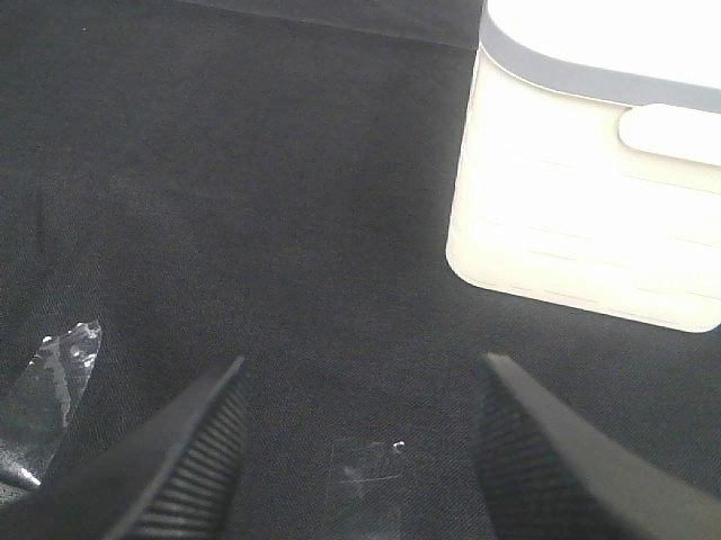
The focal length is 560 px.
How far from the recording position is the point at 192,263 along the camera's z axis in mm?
435

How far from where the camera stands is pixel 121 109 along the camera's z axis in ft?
1.777

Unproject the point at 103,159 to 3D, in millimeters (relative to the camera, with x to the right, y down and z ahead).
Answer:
(-226, -80, 498)

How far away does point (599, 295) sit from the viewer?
1.376 feet

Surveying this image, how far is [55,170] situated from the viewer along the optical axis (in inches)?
19.07

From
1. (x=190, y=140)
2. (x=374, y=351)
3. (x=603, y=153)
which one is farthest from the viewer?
(x=190, y=140)

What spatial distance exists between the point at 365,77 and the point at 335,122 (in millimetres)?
84

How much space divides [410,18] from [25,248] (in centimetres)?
49.2

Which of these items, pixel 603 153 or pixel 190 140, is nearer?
pixel 603 153

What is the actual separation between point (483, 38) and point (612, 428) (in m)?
0.264

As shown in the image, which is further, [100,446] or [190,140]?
[190,140]

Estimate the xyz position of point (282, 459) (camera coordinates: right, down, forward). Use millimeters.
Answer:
(-48, 129, 349)

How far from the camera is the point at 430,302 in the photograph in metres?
0.431

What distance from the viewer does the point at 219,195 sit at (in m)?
0.482

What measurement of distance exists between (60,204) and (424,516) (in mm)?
365

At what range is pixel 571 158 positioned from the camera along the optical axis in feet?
1.057

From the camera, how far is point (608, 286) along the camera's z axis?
1.340 ft
